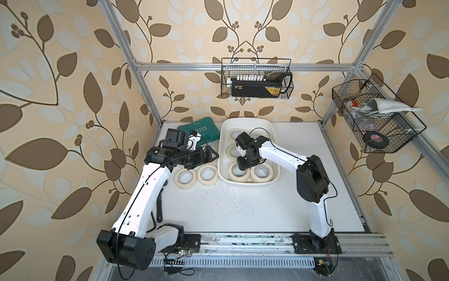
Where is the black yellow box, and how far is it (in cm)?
(276, 84), 84.9 cm
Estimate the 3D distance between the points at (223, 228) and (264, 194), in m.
0.26
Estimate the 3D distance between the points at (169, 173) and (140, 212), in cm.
12.5
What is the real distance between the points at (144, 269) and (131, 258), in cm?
7.5
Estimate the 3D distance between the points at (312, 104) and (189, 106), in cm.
83.3
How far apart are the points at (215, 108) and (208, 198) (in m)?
0.59
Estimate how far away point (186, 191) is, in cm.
91.0
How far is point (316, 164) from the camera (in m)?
0.54
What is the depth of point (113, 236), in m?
0.41
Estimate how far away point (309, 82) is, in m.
1.03
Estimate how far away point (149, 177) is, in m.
0.46
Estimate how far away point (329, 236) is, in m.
0.65
